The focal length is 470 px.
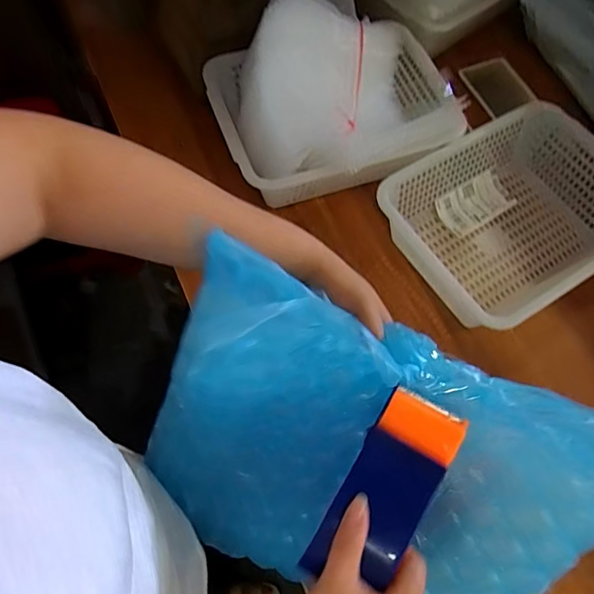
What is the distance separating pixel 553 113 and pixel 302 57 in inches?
15.64

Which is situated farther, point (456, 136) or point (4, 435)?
point (456, 136)

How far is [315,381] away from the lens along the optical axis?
34.8 cm

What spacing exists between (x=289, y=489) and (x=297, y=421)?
85 millimetres

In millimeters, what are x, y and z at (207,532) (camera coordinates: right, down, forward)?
(-92, 245, 469)

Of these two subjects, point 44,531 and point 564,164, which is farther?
point 564,164

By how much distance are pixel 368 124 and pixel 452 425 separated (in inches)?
18.76

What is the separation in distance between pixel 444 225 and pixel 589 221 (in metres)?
0.228

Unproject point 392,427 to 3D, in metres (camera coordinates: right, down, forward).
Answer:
(0.068, 0.093, 0.326)

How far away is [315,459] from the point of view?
39.9 cm

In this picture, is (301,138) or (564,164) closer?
(301,138)

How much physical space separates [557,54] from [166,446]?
943 mm

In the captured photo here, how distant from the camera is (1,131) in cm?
29.8

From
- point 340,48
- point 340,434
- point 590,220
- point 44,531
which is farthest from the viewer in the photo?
point 590,220

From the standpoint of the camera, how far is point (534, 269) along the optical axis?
2.384ft

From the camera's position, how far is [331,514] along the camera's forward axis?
12.02 inches

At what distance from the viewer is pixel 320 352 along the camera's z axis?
327mm

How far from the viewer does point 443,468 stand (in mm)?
310

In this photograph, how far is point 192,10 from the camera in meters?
0.787

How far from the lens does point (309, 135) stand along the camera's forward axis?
66.9 centimetres

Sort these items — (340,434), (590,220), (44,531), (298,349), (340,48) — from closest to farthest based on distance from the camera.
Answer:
(44,531)
(298,349)
(340,434)
(340,48)
(590,220)

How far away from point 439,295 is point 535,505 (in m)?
0.408

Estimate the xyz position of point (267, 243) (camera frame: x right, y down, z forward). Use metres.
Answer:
(-0.023, -0.040, 0.379)
